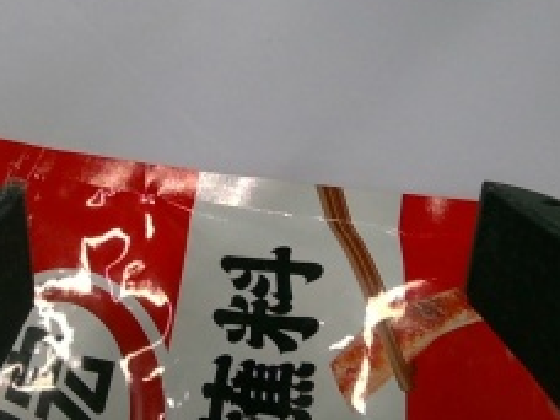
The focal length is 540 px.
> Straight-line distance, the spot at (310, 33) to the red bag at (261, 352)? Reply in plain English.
Straight-line distance, the spot at (310, 33) to the red bag at (261, 352): 11.4 centimetres.
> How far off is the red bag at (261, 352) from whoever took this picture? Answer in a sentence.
The distance from the camera to the red bag at (261, 352) is 13.6 centimetres.
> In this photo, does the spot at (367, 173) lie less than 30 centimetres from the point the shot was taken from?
Yes
